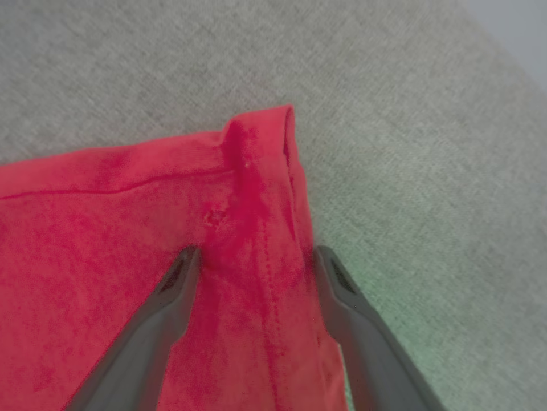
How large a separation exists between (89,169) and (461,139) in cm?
16.3

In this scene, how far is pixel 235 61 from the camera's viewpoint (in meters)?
0.118

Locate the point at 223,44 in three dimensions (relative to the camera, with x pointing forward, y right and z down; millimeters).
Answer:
(118, -22, -69)

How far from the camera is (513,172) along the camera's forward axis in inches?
5.52

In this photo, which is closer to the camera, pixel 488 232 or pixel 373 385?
pixel 373 385

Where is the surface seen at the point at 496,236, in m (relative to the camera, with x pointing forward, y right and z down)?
(0.135, 0.101, 0.014)

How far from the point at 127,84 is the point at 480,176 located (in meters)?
0.165

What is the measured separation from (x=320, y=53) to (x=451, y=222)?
0.096 metres

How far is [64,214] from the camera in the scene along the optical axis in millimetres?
96

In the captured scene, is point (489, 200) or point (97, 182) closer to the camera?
point (97, 182)

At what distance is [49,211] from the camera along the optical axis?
0.094 metres

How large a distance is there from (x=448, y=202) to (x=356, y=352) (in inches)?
3.74

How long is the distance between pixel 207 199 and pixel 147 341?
5.1 cm

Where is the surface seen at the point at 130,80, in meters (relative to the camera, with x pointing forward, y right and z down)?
(0.113, -0.060, -0.053)

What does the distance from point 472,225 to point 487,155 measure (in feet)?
0.113

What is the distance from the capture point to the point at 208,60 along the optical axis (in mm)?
117

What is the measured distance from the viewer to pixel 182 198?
0.102 metres

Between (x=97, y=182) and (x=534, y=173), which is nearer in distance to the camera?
(x=97, y=182)

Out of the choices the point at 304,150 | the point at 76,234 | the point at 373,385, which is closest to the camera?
the point at 373,385

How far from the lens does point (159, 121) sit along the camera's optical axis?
0.115 m

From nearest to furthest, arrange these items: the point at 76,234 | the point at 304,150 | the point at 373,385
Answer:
the point at 373,385
the point at 76,234
the point at 304,150

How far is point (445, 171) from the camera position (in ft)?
0.449

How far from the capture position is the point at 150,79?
0.115 m
